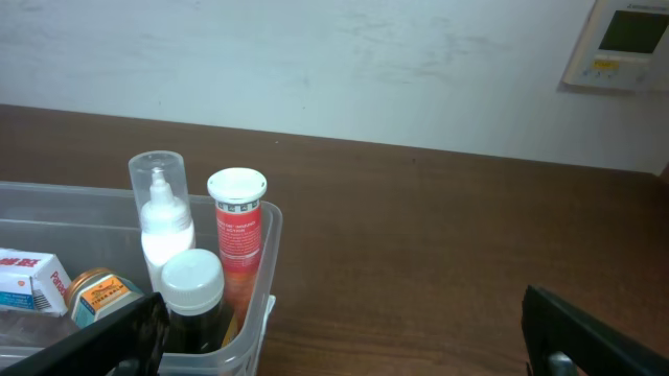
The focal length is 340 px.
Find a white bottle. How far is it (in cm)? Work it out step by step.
Location: (168, 230)
Edges: (142, 231), (192, 226)
Apparent size = sqrt((192 - 142)^2 + (231 - 226)^2) = 50 px
True size ≈ 2.9 cm
Distance from the camera = focal length * true size / apparent size = 340 * 2.9 / 50 = 19.7 cm
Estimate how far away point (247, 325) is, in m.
0.171
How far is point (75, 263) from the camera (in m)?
0.279
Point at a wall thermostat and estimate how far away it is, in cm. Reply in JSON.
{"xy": [621, 52], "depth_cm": 52.3}
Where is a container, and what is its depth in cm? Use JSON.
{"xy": [73, 222], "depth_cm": 25.9}
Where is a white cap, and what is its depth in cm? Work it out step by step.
Location: (191, 277)
Edges: (192, 250), (192, 314)
Apparent size = 314 - 250 = 64 px
True size ≈ 3.4 cm
Distance from the camera = focal length * true size / apparent size = 340 * 3.4 / 64 = 18.1 cm
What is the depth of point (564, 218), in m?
0.460
